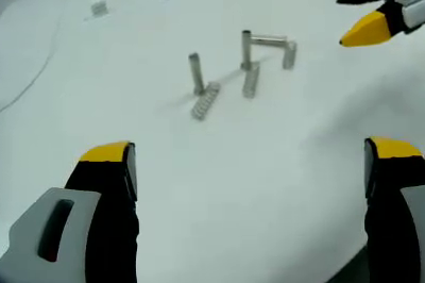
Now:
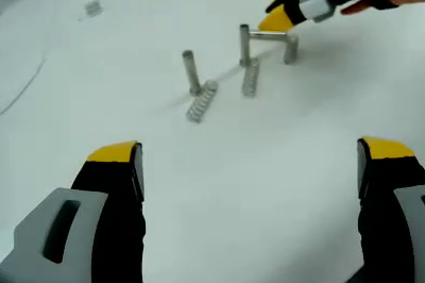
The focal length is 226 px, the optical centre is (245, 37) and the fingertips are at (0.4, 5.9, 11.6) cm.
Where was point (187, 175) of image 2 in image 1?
[189, 169]
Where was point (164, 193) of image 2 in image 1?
[167, 188]
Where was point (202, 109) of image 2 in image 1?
[205, 108]
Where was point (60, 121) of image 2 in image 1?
[64, 117]
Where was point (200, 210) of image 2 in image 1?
[201, 203]
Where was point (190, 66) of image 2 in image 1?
[196, 68]
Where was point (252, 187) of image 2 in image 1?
[251, 182]
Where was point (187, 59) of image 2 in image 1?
[193, 60]
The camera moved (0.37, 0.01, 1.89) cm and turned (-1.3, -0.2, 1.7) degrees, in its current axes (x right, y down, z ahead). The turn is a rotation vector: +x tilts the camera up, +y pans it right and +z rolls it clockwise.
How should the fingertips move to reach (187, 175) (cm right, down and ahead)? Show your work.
In image 1: (189, 169)
Lens distortion: too large to triangulate
Estimated depth ~ 17.2 cm
Right of the camera ~ -5.3 cm
Down from the camera ~ 12.4 cm
From the fingertips = (right, down, depth) - fingertips = (-5.3, 12.4, 17.2) - (0.4, 5.9, 11.6) = (-5.7, 6.5, 5.6) cm
Between the fingers? no
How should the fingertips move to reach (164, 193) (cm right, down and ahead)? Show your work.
In image 1: (167, 188)
Lens distortion: too large to triangulate
Estimated depth ~ 15.5 cm
Right of the camera ~ -7.2 cm
Down from the camera ~ 13.7 cm
From the fingertips = (right, down, depth) - fingertips = (-7.2, 13.7, 15.5) - (0.4, 5.9, 11.6) = (-7.6, 7.8, 3.9) cm
Between the fingers? no
